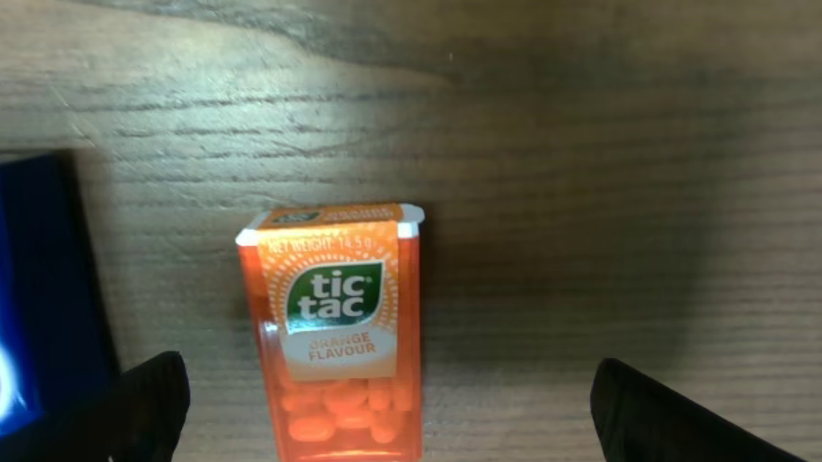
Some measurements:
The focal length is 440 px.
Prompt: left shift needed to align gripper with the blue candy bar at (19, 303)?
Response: Yes.

